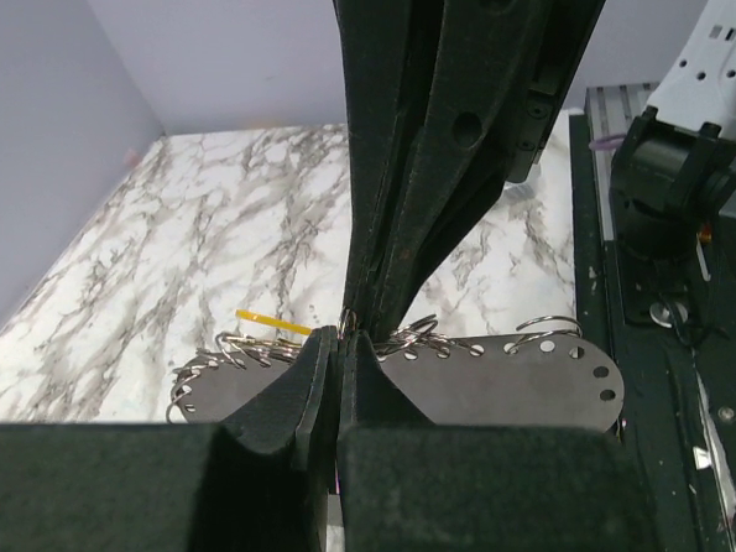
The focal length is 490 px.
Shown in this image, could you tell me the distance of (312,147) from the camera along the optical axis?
2.490ft

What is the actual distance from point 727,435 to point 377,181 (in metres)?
0.383

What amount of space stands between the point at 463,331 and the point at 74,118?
0.680 metres

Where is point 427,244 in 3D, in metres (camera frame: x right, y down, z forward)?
(0.020, -0.010, 0.162)

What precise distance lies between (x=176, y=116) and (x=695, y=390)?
89.1cm

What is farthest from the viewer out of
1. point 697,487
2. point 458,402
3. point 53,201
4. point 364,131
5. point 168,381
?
point 53,201

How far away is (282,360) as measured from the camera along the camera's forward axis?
165mm

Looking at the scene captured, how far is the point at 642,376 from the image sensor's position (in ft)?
1.356

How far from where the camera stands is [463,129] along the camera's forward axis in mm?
126

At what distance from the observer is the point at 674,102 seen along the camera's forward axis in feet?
1.243

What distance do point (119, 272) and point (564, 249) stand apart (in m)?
0.570

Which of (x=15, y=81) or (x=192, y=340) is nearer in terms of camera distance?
(x=192, y=340)

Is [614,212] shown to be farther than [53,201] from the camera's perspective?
No

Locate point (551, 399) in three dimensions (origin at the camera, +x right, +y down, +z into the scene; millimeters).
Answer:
(57, 38, 150)

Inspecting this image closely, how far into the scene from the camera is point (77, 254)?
71.1 cm

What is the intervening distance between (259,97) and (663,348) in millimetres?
704

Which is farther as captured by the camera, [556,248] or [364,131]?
[556,248]

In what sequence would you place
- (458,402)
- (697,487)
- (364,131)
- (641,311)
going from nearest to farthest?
(364,131)
(458,402)
(697,487)
(641,311)

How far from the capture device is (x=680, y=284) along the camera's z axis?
45.5cm

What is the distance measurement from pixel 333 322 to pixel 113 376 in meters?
0.257

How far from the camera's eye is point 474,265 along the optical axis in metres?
0.533

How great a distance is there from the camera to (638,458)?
373 millimetres

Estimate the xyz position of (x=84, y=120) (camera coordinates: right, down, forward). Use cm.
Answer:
(-45.0, -24.7, 76.2)
